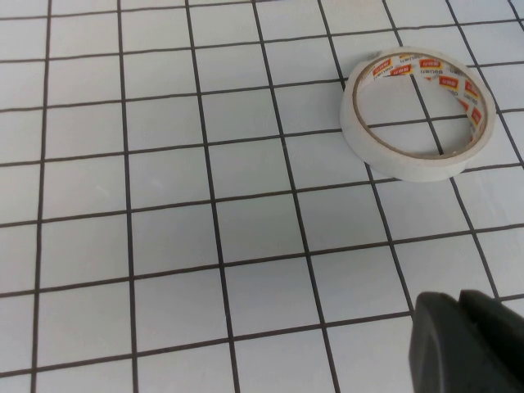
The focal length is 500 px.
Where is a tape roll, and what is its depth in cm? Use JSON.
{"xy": [428, 65], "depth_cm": 36.2}
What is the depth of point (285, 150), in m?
0.333
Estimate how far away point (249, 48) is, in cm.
38.0
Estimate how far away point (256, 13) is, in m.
0.399
